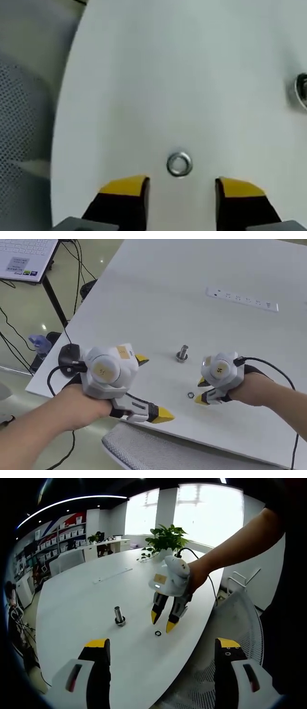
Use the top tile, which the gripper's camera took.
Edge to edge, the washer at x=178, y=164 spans two centimetres.
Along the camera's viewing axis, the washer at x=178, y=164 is thirteen centimetres out.
